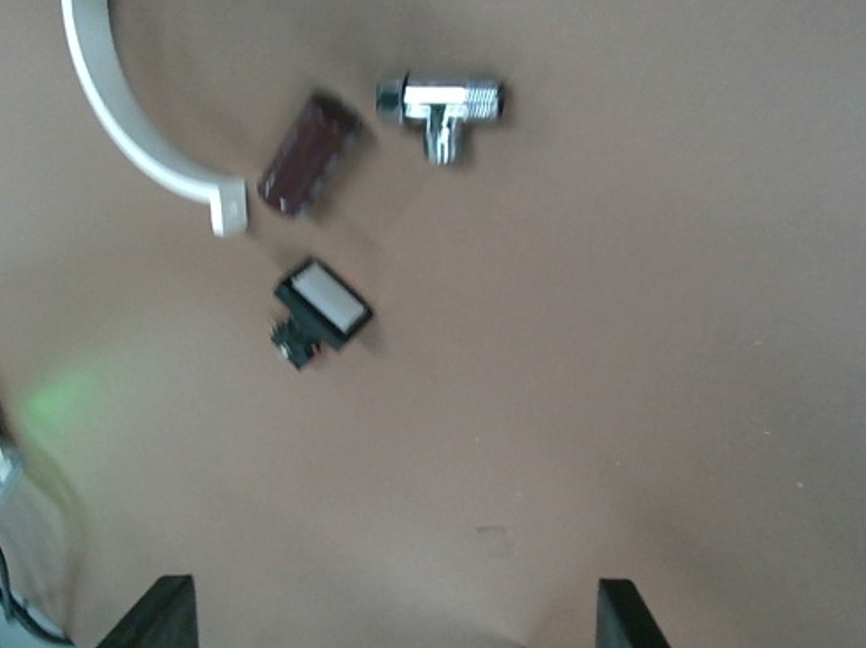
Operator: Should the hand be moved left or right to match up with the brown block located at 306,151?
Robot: Left
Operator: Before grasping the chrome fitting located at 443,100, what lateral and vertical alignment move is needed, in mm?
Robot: Right: 12 millimeters, up: 167 millimeters
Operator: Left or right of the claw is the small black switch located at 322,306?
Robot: Left
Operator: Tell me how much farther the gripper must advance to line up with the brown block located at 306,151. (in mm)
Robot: 191 millimeters
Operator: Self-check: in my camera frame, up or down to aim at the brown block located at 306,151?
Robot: Up
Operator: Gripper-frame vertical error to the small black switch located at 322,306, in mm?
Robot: Up: 72 millimeters
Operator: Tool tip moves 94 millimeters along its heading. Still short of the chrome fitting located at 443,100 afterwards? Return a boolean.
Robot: True
